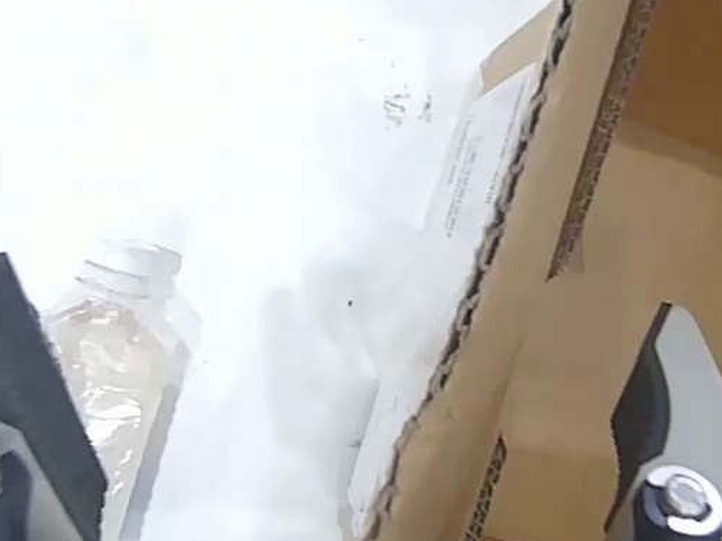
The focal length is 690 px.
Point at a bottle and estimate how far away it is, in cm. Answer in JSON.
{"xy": [118, 334], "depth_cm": 32.7}
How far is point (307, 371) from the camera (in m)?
0.338
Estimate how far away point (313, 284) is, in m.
0.333
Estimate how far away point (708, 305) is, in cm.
33.8
